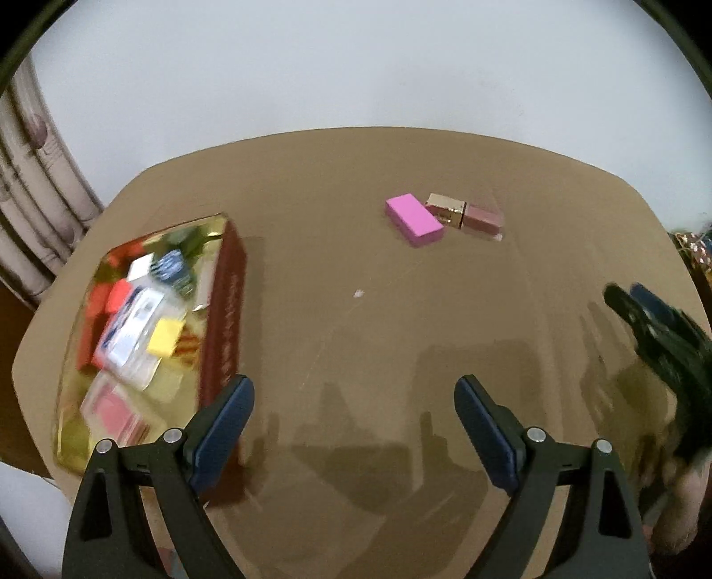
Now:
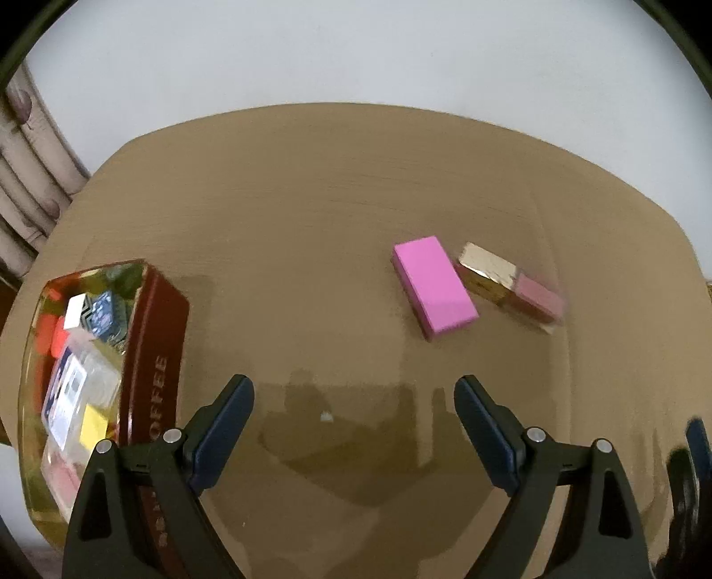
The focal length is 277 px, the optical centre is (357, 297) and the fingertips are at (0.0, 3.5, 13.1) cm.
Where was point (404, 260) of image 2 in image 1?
[392, 206]
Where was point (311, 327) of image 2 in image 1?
[336, 253]
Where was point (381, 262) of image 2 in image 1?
[377, 212]
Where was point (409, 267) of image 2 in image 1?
[396, 209]
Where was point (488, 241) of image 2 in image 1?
[445, 191]
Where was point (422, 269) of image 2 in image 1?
[404, 210]
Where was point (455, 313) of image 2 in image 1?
[429, 228]
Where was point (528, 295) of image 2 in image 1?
[475, 217]
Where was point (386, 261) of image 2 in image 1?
[381, 209]
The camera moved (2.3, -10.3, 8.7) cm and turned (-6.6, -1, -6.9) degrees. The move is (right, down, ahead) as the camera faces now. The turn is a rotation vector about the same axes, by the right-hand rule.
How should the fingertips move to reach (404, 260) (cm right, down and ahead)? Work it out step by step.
Same point in image 1: (392, 206)
Lens distortion: too large to triangulate
Estimated depth ≈ 17.8 cm
Right of the camera = (x - centre x) * depth / focal length = (404 - 357) * 17.8 / 277 = 3.0 cm
Down from the camera = (y - centre y) * depth / focal length = (260 - 297) * 17.8 / 277 = -2.4 cm
From the fingertips = (right, down, depth) - fingertips = (3.0, -2.4, 17.8) - (0.0, 3.5, 13.1) = (3.0, -5.9, 4.7) cm
Would closing now pinch that exact spot? no
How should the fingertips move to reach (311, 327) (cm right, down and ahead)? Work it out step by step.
Same point in image 1: (336, 253)
Lens distortion: small
Corrected for the turn = (336, 253) rotated by (6.6, 1, 6.9) degrees = (348, 218)
Shift in y = 218 - 327 = -109 px
Pixels from centre = 218 - 297 = -79 px
Depth = (focal length * move down - pixels from centre * move ahead) / shift = (277 * (-10.3) - (-79) * 8.7) / (-109) = (-2853.1 - (-687.3)) / (-109) = -2165.8 / (-109) = 19.9 cm
Right of the camera = (x - centre x) * depth / focal length = (311 - 357) * 19.9 / 277 = -3.3 cm
Down from the camera = (y - centre y) * depth / focal length = (327 - 297) * 19.9 / 277 = 2.2 cm
From the fingertips = (right, down, depth) - fingertips = (-3.3, 2.2, 19.9) - (0.0, 3.5, 13.1) = (-3.3, -1.3, 6.8) cm
Would closing now pinch that exact spot? no
